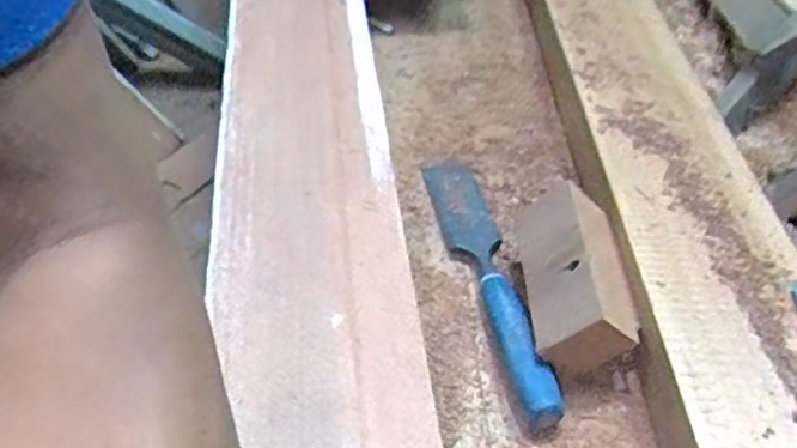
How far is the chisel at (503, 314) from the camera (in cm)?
45.1
